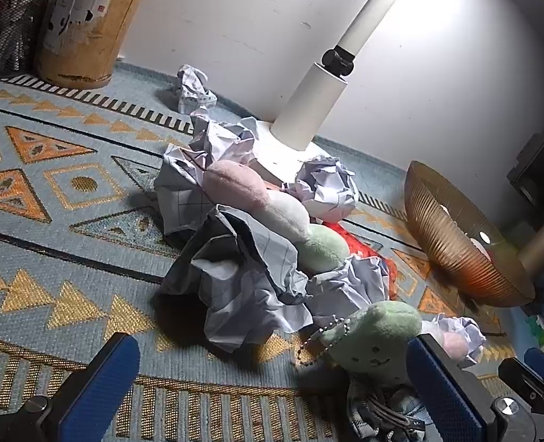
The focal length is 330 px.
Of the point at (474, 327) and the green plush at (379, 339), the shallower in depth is the green plush at (379, 339).
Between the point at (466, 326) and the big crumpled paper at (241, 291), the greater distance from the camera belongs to the point at (466, 326).
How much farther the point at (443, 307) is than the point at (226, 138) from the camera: 9.8cm.
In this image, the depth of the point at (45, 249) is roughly 14.5cm.
